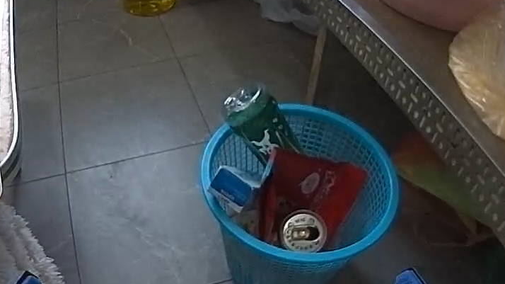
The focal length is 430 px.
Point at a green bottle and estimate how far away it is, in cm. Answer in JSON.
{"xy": [250, 110], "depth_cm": 51.5}
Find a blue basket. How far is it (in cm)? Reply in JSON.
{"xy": [270, 273], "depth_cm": 51.4}
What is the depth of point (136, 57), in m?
1.052
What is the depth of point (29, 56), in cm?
105.7
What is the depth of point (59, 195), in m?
0.767
